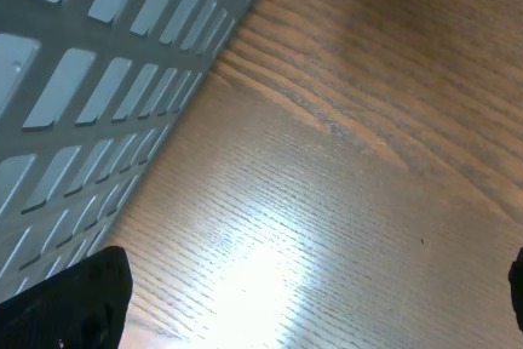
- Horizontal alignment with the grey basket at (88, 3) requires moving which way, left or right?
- Left.
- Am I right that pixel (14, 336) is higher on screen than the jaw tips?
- No.
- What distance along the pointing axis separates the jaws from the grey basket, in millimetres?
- 36 millimeters.
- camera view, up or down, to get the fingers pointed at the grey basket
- Up.
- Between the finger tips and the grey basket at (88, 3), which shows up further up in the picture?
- The grey basket at (88, 3).
